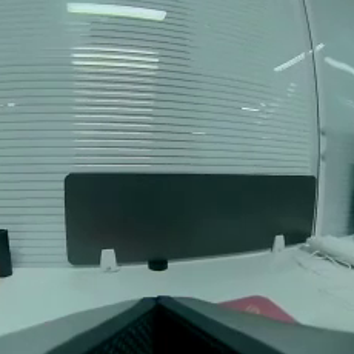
Prompt: Tell me the distance from the viewpoint to the spot at pixel (297, 57). Use cm.
Response: 76.9 cm.

Prompt: Let me know the depth of the spot at pixel (340, 294). Use cm.
Response: 43.8 cm.

Prompt: In this picture, how far from the camera is the spot at pixel (73, 139) (cm)?
Response: Looks like 55.3 cm.

Prompt: the spot at pixel (328, 75) vs the spot at pixel (170, 10), which is further away
Response: Looks like the spot at pixel (328, 75).

Prompt: Is the spot at pixel (167, 300) more distant from the camera than 20 cm?
Response: no

